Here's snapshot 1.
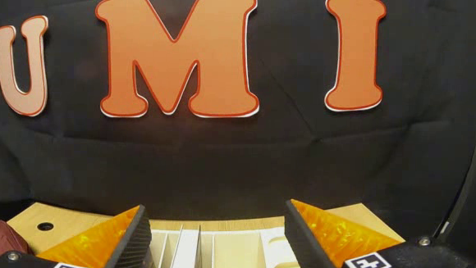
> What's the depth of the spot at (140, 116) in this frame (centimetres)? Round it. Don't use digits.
fifty-six centimetres
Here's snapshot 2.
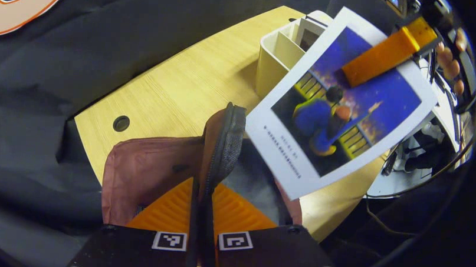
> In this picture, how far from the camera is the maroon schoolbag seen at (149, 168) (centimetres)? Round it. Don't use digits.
thirty-four centimetres
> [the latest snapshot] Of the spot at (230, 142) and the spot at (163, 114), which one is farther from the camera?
the spot at (163, 114)
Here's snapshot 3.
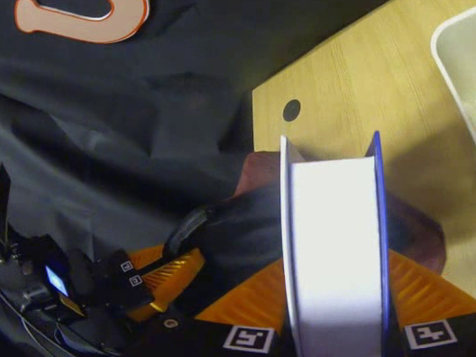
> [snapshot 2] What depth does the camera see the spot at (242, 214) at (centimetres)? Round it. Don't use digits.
ten centimetres
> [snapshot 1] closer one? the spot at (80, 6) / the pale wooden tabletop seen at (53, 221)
the spot at (80, 6)
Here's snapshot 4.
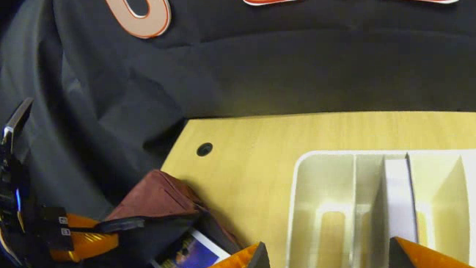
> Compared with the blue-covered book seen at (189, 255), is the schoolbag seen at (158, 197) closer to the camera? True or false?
false
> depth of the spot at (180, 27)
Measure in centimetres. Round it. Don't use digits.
forty-seven centimetres
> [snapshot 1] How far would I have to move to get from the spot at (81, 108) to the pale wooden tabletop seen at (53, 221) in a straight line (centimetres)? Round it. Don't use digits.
forty-four centimetres
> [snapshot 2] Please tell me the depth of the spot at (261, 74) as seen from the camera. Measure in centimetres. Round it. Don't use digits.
forty-five centimetres
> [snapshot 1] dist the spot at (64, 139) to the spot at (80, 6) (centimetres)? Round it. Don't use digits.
forty centimetres
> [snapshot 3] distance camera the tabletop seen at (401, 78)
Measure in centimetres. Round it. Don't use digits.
forty centimetres
